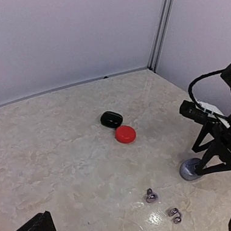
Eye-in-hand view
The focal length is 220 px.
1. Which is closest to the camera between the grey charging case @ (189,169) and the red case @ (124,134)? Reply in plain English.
Looking at the grey charging case @ (189,169) and the red case @ (124,134), what sits nearer the lens is the grey charging case.
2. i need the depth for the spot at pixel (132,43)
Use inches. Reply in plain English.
The spot at pixel (132,43) sits 31.3 in from the camera.
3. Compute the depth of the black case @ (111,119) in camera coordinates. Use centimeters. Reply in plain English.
The camera is separated from the black case @ (111,119) by 53.2 cm.
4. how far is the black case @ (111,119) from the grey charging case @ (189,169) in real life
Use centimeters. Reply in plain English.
The black case @ (111,119) lies at a distance from the grey charging case @ (189,169) of about 22.4 cm.
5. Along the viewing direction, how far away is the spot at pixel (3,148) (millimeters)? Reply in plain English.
Looking through the camera, the spot at pixel (3,148) is about 432 mm away.
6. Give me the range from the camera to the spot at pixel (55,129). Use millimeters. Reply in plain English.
The spot at pixel (55,129) lies at roughly 504 mm from the camera.
